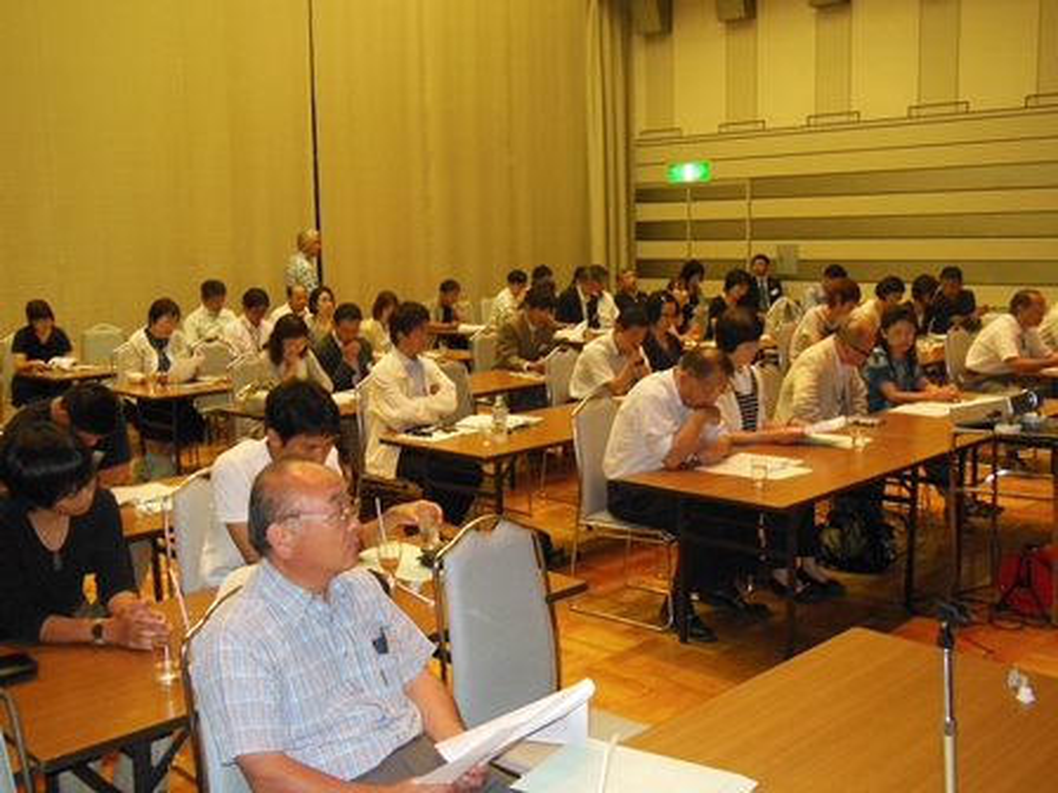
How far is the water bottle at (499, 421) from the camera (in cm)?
583.3
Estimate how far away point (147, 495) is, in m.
4.545
